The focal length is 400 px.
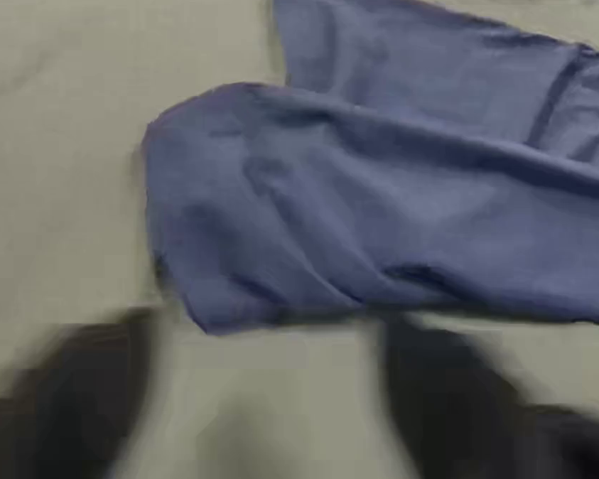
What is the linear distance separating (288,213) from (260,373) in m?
0.066

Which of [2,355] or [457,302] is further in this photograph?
[457,302]

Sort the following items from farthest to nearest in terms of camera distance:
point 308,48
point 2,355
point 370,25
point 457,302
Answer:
1. point 370,25
2. point 308,48
3. point 457,302
4. point 2,355

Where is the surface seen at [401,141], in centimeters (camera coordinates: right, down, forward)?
(5.3, -4.8, 20.0)

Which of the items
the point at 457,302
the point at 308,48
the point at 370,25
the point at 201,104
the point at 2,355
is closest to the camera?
the point at 2,355

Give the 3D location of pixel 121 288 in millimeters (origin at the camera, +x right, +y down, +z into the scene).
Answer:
(-72, 23, 157)

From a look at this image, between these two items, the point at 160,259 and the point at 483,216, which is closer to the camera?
the point at 160,259

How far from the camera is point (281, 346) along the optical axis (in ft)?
0.493

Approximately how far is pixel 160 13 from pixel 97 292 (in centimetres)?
26.8

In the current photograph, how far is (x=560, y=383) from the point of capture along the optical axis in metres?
0.152

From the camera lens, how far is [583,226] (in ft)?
0.660

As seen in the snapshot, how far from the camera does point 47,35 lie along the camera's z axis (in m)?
0.259

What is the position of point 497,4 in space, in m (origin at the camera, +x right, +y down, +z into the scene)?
(0.281, -0.302, 0.447)

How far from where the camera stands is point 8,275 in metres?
0.148

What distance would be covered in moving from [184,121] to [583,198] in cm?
23.5

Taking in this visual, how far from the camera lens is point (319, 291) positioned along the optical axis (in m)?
0.154

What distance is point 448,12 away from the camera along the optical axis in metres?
0.352

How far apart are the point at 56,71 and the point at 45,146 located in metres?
0.083

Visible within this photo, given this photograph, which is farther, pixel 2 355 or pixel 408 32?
pixel 408 32

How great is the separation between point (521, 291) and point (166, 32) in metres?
0.302

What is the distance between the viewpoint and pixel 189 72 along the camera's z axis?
0.825ft

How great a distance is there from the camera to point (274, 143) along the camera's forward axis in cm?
19.1

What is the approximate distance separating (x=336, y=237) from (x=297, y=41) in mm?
192
